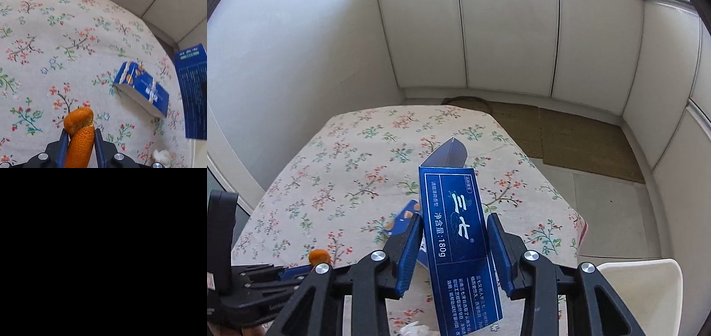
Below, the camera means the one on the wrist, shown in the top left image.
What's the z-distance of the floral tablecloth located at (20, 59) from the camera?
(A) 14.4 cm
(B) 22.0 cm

A

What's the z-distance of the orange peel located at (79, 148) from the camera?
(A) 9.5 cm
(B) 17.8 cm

A

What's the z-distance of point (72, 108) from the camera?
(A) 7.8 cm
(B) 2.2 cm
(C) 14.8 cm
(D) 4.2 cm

C

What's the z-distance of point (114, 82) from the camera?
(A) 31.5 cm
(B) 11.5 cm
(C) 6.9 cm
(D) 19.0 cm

D

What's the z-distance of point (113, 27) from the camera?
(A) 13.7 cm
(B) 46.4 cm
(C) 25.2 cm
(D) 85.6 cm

C

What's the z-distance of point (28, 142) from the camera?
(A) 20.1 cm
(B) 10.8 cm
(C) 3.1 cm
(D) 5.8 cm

B

